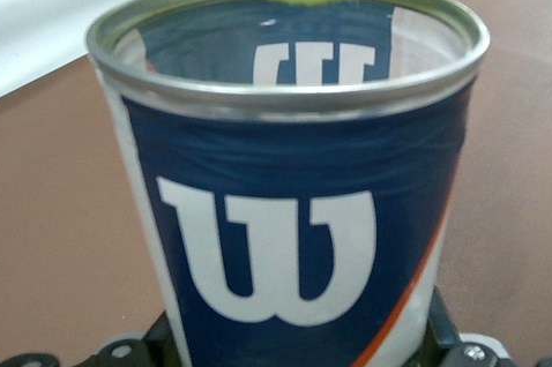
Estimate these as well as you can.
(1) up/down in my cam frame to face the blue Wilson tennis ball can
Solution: Up, in the image.
